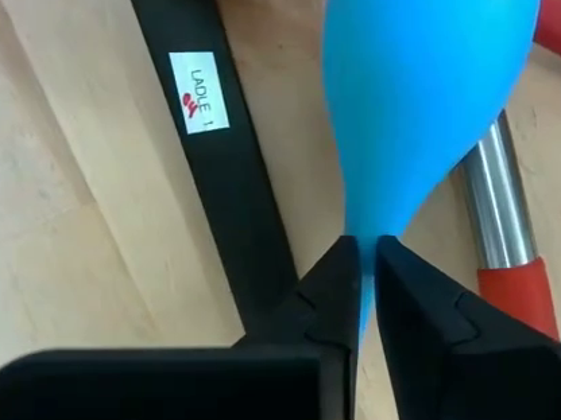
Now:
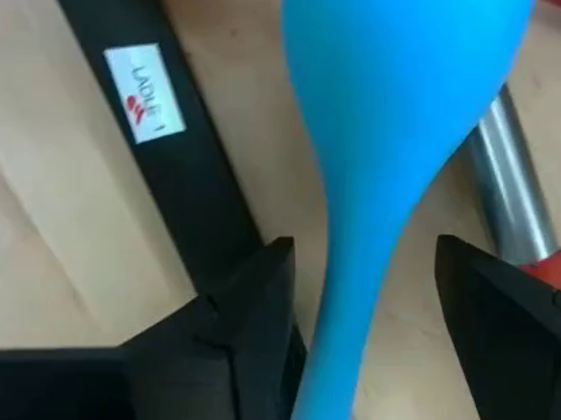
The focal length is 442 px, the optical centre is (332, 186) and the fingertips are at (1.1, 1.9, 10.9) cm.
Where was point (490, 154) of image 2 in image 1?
[486, 171]
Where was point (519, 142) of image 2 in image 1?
[512, 163]
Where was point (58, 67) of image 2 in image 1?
[126, 62]
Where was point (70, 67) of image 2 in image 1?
[138, 64]
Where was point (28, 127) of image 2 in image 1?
[96, 111]
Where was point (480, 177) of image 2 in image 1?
[476, 190]
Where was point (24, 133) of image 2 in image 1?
[92, 116]
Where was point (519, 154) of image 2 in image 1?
[511, 174]
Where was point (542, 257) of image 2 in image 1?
[523, 263]
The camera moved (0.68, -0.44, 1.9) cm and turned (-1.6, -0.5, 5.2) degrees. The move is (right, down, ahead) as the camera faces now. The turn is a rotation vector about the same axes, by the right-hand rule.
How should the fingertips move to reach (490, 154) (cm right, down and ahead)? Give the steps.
Same point in image 1: (486, 171)
Lens distortion: small
With the camera's turn undone = (486, 171) rotated by (1.6, 0.5, -5.2) degrees = (488, 144)
Shift in y = 144 − 154 = -10 px
Pixels from centre = 144 − 186 = -42 px
Depth = (focal length × move down − pixels from centre × move ahead) / shift = (442 × (-0.44) − (-42) × 1.9) / (-10) = (-194.48 − (-79.8)) / (-10) = -114.68 / (-10) = 11.5 cm
Right of the camera = (x − centre x) × depth / focal length = (490 − 332) × 11.5 / 442 = 4.1 cm
Down from the camera = (y − centre y) × depth / focal length = (154 − 186) × 11.5 / 442 = -0.8 cm
Offset = (right, down, depth) − fingertips = (4.1, -0.8, 11.5) − (1.1, 1.9, 10.9) = (3.0, -2.7, 0.6) cm
Would the fingertips close on that exact spot? no
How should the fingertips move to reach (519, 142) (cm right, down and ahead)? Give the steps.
Same point in image 1: (512, 163)
Lens distortion: small
With the camera's turn undone = (512, 163) rotated by (1.6, 0.5, -5.2) degrees = (514, 134)
Shift in y = 134 − 142 = -8 px, too small to triangulate
Estimated depth ≈ 10.7 cm
Right of the camera = (x − centre x) × depth / focal length = (519 − 332) × 10.7 / 442 = 4.5 cm
Down from the camera = (y − centre y) × depth / focal length = (142 − 186) × 10.7 / 442 = -1.1 cm
Offset = (right, down, depth) − fingertips = (4.5, -1.1, 10.7) − (1.1, 1.9, 10.9) = (3.4, -3.0, -0.2) cm
Would the fingertips close on that exact spot? no
